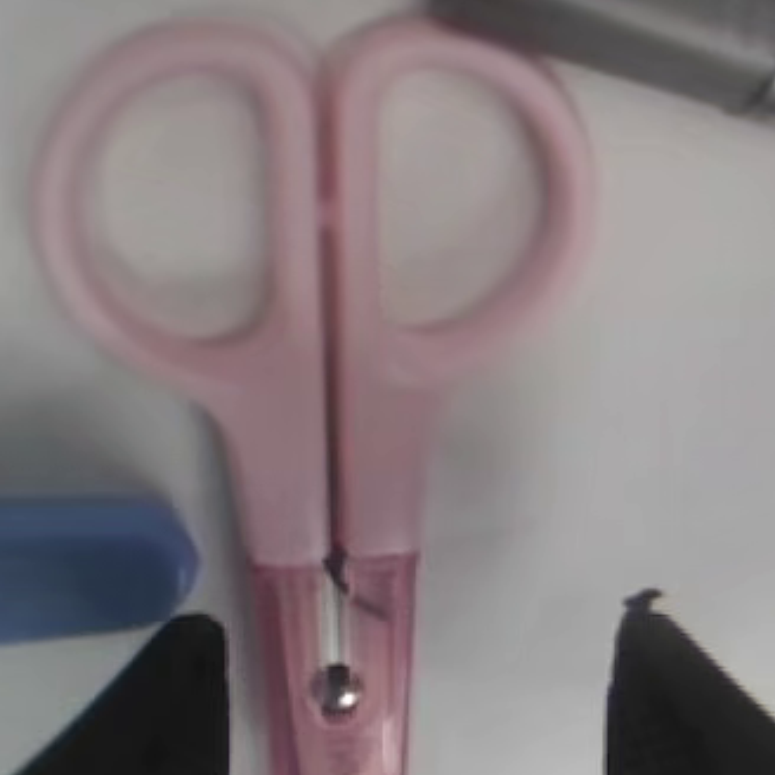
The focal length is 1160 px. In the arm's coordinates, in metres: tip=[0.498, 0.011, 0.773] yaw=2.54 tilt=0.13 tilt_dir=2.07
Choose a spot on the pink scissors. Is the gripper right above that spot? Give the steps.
Pink scissors: at (339, 409)
Going straight down, the gripper lands at: (404, 622)
Gap right in the image ≈ -0.006 m
Gap up in the image ≈ 0.027 m
Image right, in the arm's axes = (cos(yaw), sin(yaw)) = (cos(2.54), sin(2.54)) = (-0.824, 0.566)
Image up, in the arm's axes = (-sin(yaw), cos(yaw)) = (-0.566, -0.824)
Move = gap right × image right + gap up × image up = -0.006 × (-0.824, 0.566) + 0.027 × (-0.566, -0.824) = (-0.010, -0.026) m
Target = tip + move = (0.498, 0.011) + (-0.010, -0.026) = (0.488, -0.015) m
Length of the move = √((-0.010)² + (-0.026)²) = 0.028 m
Lined up (within 0.02 m)? 0.028 ≥ 0.02, so no
